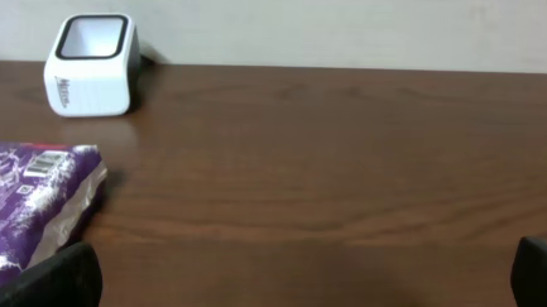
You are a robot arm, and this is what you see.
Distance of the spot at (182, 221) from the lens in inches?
13.5 inches
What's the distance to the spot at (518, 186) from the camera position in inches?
14.7 inches
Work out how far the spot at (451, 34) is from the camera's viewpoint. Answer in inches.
22.4 inches
